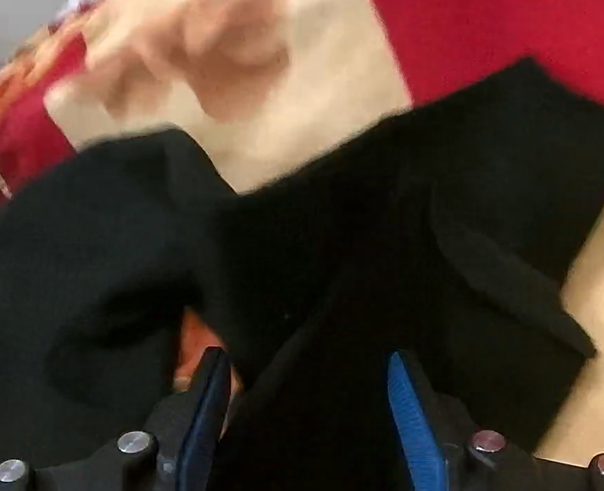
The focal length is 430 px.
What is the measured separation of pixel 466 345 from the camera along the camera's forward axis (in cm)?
13.5

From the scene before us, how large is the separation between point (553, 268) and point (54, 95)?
0.34 meters

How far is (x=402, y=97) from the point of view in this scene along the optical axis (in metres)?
0.19

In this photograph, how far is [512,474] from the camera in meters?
0.06

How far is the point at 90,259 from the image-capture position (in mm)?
231

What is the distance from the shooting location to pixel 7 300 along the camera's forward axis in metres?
0.26

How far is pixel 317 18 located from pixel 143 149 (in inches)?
4.94

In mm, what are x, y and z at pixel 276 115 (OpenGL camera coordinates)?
(-13, 68, -218)

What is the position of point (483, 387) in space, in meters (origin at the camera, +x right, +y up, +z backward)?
(0.061, -0.048, -0.130)

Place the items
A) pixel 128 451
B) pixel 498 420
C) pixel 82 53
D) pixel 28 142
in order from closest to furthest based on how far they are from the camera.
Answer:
pixel 128 451 → pixel 498 420 → pixel 28 142 → pixel 82 53

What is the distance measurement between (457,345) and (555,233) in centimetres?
6.0

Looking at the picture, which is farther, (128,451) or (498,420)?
(498,420)

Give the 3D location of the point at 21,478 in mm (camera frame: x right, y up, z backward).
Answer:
(-53, -44, -59)

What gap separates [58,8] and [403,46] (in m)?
1.44

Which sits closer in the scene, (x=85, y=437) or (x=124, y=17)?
(x=85, y=437)

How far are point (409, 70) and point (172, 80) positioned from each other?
0.14 meters

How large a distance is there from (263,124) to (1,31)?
160.8 centimetres

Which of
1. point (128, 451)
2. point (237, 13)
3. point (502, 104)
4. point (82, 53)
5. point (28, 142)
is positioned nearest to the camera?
point (128, 451)

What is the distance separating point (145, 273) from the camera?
0.663 feet

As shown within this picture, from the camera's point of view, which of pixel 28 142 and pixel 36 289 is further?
pixel 28 142

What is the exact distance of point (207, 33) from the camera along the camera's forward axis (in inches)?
8.82

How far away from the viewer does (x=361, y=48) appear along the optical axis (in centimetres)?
19.7

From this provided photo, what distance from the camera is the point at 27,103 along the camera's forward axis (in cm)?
31.1
